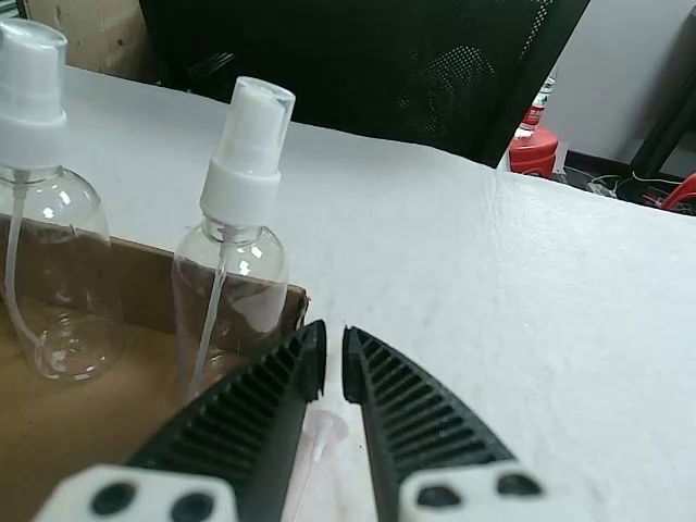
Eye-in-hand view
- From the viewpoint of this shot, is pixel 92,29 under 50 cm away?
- no
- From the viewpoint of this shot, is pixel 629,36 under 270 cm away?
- yes
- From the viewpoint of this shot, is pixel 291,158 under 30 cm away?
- no
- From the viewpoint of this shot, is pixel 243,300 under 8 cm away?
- no
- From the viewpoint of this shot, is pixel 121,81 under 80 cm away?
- yes
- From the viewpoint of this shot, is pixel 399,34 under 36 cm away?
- no
